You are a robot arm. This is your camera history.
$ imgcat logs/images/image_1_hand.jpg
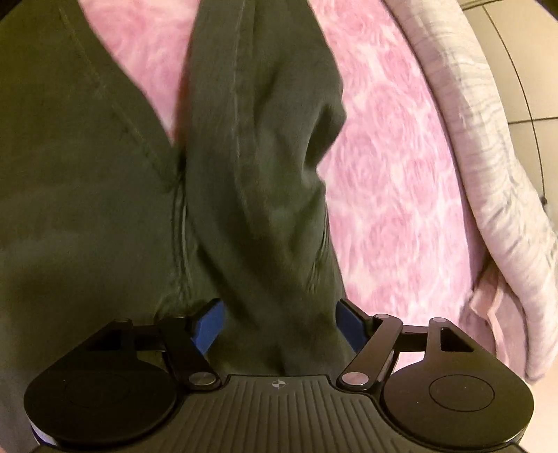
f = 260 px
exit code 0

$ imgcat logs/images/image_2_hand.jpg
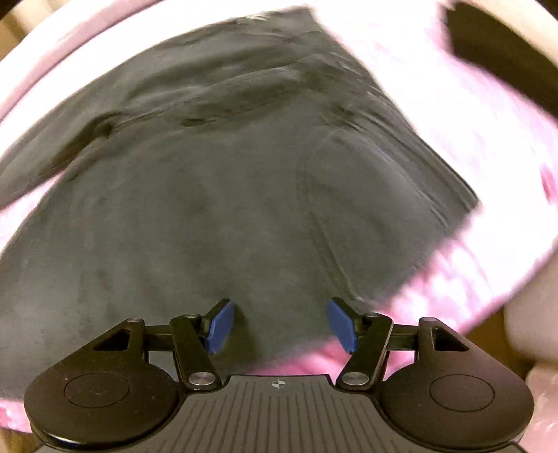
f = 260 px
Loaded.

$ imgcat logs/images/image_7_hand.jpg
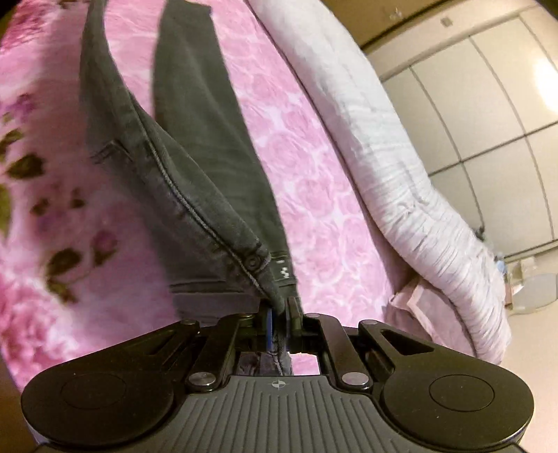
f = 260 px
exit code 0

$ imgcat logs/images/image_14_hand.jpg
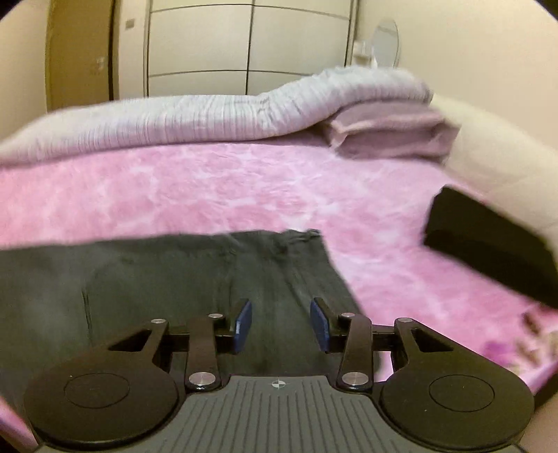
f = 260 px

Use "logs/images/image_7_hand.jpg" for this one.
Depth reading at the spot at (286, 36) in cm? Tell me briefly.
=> Roughly 65.9 centimeters from the viewpoint.
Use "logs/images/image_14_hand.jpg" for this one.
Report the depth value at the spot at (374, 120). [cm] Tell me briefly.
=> It's about 61.3 centimeters away.
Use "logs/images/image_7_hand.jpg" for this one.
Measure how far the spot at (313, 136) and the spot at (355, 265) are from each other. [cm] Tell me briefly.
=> I get 32.6 centimeters.
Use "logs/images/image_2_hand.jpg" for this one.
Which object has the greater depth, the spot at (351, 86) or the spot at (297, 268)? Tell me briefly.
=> The more distant is the spot at (351, 86).
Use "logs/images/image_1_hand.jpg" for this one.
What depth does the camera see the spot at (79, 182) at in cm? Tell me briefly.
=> Close to 11.8 centimeters.
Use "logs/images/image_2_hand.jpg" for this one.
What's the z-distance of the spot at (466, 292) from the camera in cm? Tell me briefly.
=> 15.2 centimeters from the camera.
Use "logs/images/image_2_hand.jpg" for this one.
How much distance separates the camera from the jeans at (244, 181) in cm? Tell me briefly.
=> 17.6 centimeters from the camera.
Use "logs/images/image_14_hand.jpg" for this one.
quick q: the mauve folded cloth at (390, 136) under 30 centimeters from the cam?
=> No.
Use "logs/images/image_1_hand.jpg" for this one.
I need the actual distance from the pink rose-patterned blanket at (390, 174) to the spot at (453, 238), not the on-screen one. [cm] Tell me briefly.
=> 23.3 centimeters or so.
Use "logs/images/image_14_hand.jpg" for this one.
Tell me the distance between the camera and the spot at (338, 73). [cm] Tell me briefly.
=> I'd estimate 68.5 centimeters.
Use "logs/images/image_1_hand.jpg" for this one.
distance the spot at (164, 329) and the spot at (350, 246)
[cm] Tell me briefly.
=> Straight line: 22.6 centimeters.
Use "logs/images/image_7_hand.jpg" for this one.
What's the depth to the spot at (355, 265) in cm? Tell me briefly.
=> Around 55.5 centimeters.
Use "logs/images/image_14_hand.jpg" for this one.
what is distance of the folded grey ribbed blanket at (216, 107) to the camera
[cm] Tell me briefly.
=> 67.6 centimeters.
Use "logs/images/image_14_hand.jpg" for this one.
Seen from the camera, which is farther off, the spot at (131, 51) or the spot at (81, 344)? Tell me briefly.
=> The spot at (131, 51) lies farther out.
